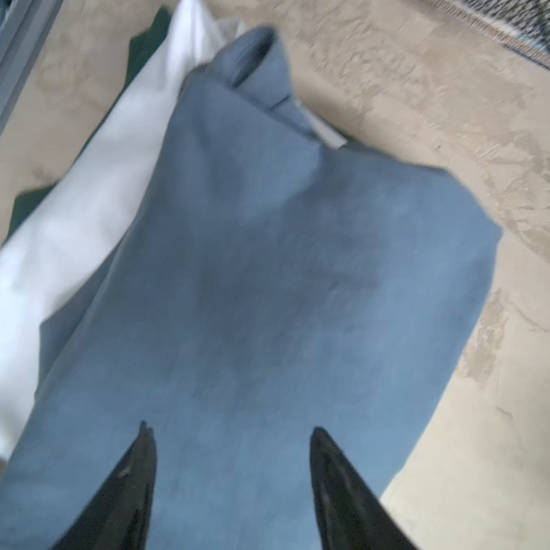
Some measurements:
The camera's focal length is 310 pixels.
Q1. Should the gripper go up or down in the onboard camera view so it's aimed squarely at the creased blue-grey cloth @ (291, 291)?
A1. up

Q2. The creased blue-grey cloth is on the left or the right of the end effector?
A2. right

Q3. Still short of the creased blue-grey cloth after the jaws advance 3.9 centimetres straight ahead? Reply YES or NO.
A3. YES

